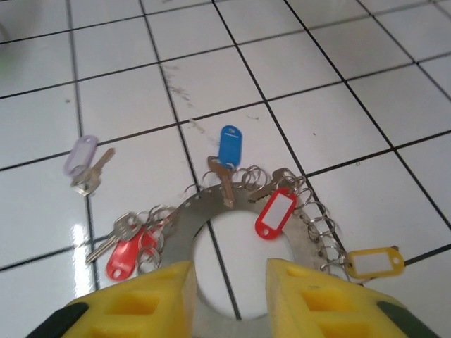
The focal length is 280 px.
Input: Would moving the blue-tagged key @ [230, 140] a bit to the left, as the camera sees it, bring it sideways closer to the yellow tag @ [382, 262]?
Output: no
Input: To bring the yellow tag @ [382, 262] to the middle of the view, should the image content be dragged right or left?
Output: left
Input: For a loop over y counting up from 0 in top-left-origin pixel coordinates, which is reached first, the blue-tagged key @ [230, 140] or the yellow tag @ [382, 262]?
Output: the blue-tagged key
